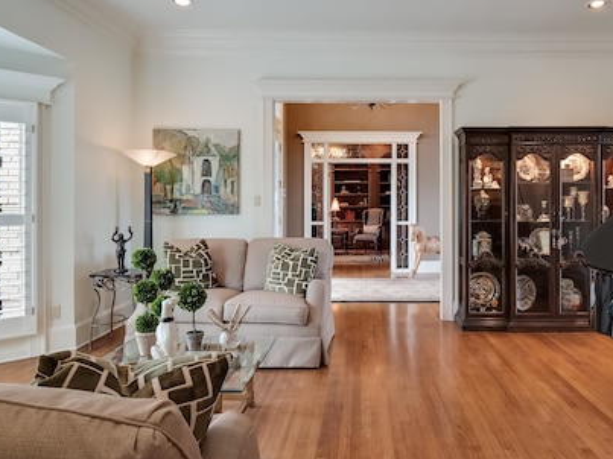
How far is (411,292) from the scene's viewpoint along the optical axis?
6395 mm

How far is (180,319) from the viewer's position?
381 centimetres

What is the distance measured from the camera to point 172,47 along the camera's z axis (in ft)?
16.5

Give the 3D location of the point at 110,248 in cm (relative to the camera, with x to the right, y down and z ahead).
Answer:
(-187, 17, 483)

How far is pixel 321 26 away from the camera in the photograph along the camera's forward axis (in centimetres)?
455

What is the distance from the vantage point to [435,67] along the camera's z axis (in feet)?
15.5

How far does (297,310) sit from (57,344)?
2167 mm

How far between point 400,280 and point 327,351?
3.64m

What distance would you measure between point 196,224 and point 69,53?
194 centimetres

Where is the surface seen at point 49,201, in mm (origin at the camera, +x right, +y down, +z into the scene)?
(-2142, -255, 4269)

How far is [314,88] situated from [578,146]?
9.11 ft

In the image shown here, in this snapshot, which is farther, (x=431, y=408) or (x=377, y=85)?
(x=377, y=85)

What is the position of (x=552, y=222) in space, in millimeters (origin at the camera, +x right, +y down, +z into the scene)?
(2510, -68, 4405)

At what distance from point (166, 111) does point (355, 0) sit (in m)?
2.35

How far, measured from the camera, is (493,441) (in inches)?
98.7

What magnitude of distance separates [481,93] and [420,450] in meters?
3.70

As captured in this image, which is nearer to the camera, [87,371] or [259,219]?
[87,371]

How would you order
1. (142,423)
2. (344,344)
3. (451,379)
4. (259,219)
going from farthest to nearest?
(259,219) > (344,344) > (451,379) > (142,423)

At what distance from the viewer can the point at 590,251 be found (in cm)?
213

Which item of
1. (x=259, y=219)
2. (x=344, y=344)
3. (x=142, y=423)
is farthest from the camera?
(x=259, y=219)

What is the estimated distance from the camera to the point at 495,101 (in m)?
4.70

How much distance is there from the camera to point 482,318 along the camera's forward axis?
4572 millimetres

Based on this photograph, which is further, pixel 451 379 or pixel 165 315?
pixel 451 379
